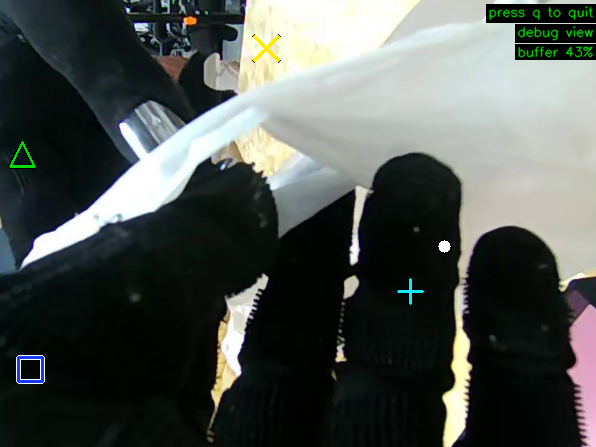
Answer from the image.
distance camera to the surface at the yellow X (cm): 73
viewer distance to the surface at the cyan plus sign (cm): 11
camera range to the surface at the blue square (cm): 6
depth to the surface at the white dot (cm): 11
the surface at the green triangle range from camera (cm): 16
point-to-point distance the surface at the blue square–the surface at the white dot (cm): 9
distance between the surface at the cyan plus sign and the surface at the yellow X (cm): 68
